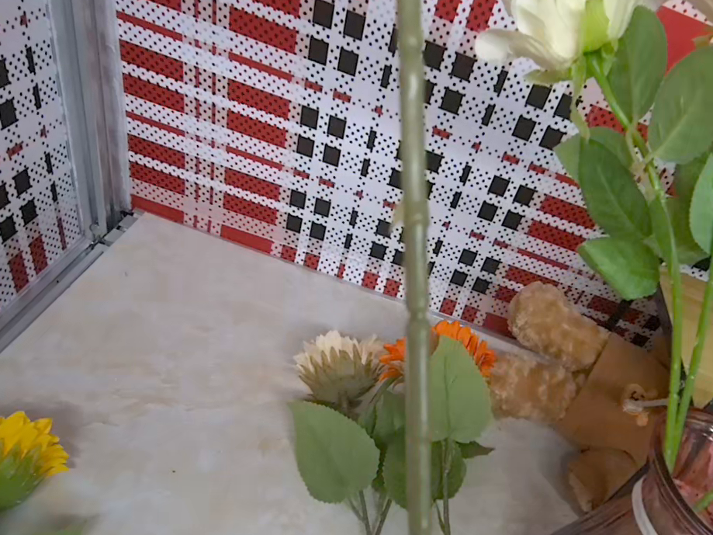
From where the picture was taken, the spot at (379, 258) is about 68 cm away.
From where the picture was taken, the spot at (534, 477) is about 51 cm away.
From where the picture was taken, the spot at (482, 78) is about 52 cm away.
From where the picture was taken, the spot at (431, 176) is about 60 cm away.
